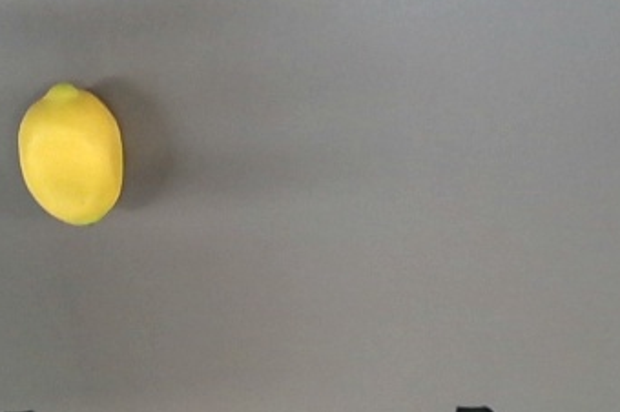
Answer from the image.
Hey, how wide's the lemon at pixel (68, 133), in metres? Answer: 0.060 metres.
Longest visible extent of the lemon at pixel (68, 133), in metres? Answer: 0.085 metres.
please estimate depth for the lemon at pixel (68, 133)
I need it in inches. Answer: 16.6 inches.
